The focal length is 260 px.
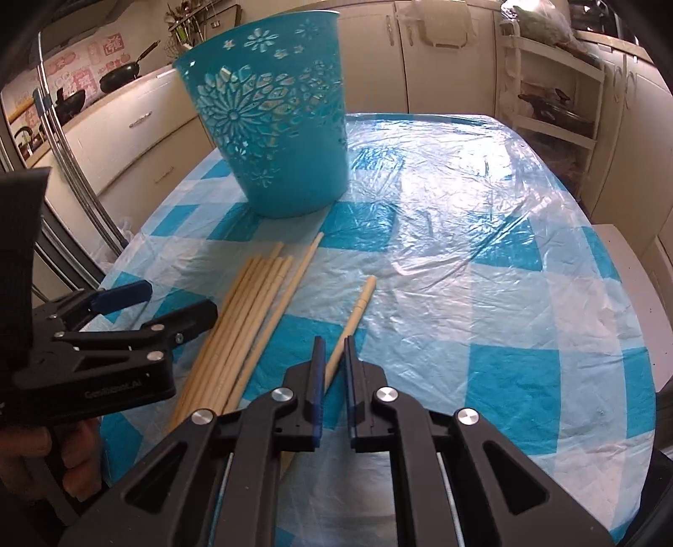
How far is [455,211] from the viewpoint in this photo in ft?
0.595

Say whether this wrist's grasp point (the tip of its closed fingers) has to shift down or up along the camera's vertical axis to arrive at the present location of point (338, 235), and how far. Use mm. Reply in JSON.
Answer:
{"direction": "up", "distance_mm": 70}

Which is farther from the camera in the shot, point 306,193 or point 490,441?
point 306,193

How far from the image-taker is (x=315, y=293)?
159 mm

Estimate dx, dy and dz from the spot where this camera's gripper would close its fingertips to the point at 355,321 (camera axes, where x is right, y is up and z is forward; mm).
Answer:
(9, 15, 10)

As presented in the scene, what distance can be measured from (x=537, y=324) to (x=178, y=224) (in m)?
0.336

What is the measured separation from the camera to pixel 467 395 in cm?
10.2

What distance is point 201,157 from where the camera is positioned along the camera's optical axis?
1220mm

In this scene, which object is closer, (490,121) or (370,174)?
(370,174)

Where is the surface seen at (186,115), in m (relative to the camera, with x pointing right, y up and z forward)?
(-0.796, 0.884, 0.989)

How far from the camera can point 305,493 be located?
0.283 feet

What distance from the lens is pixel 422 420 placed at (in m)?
0.063

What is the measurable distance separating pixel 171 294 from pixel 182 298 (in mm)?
16

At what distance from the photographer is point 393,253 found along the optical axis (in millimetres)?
166

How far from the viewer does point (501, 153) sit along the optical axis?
0.225m

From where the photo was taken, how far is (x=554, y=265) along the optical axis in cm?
13.0

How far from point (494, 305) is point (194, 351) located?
185mm

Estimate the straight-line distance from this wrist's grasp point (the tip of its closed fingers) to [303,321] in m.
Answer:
0.031

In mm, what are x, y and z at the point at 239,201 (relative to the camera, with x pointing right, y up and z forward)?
(-101, 84, 248)

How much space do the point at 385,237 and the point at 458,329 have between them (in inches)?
3.26

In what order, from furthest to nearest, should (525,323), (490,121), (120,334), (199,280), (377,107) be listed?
(377,107)
(490,121)
(199,280)
(525,323)
(120,334)

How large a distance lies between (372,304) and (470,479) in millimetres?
109

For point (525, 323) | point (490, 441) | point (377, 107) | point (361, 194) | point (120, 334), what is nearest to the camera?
point (490, 441)

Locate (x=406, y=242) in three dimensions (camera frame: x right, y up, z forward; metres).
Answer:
(0.048, 0.026, 0.170)

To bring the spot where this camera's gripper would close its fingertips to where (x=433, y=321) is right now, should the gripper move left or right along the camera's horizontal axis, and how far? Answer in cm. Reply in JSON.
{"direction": "right", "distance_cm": 5.1}

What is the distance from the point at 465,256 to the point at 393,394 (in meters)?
0.115
